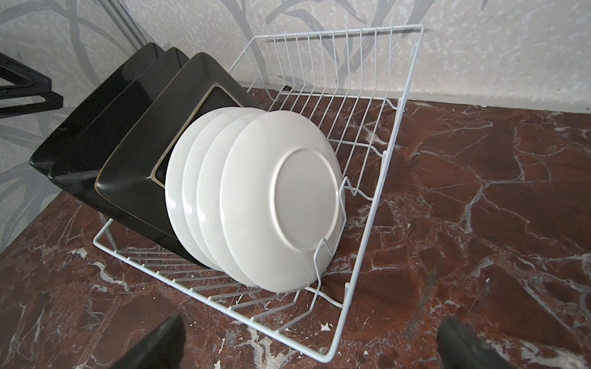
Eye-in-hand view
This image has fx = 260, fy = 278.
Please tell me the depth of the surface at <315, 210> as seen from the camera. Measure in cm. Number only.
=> 30.7
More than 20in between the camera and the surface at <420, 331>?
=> no
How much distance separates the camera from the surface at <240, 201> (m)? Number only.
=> 0.249
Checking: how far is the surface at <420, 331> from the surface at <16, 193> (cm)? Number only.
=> 87.6
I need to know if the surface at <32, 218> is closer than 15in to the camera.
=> no
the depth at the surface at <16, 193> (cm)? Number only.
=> 63.2
